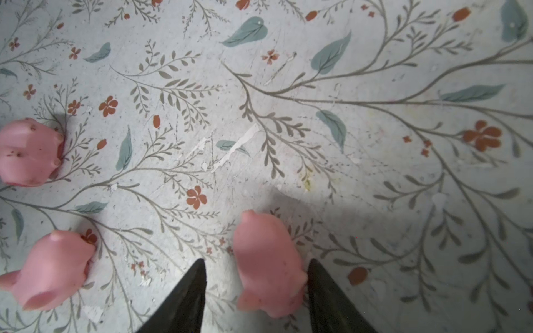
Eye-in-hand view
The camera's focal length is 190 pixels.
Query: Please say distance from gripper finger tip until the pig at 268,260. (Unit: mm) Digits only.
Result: 13
